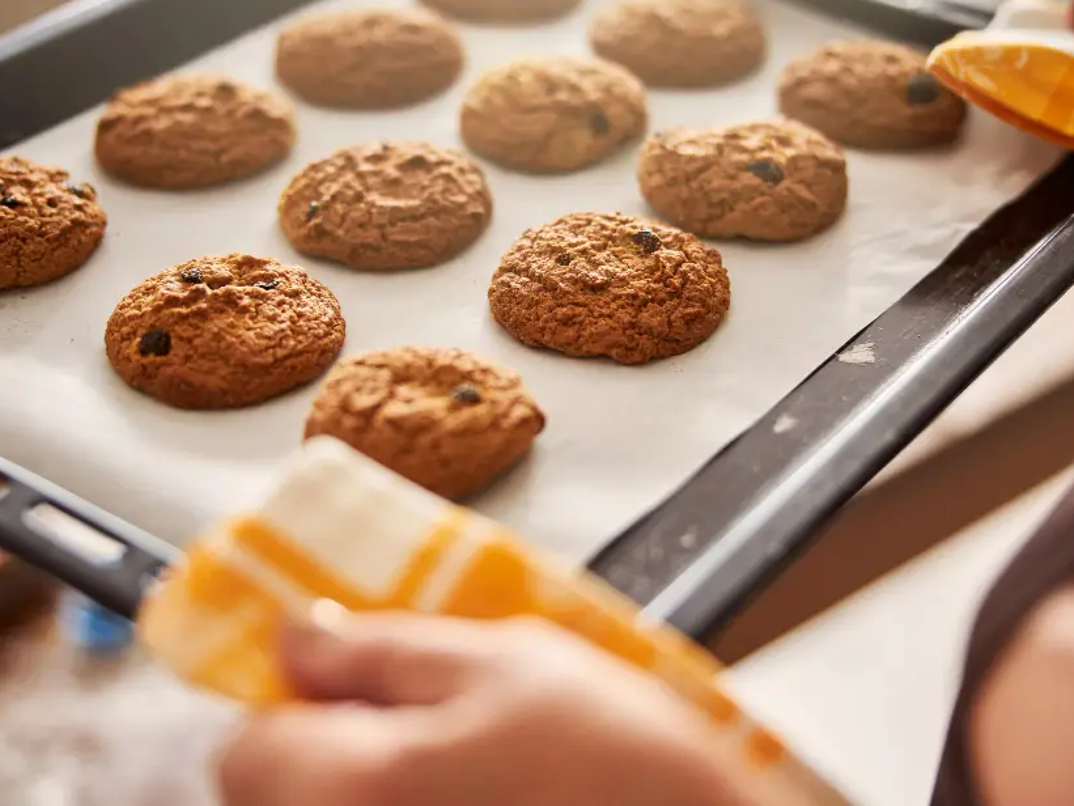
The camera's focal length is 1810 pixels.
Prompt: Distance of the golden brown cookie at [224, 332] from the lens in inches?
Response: 19.0 inches

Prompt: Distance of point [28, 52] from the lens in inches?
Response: 22.7 inches

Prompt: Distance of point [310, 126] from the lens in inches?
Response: 24.5 inches

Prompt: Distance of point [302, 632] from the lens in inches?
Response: 12.8 inches

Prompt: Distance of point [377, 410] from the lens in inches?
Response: 17.3 inches

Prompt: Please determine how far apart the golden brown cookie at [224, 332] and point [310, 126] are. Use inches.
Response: 6.3 inches

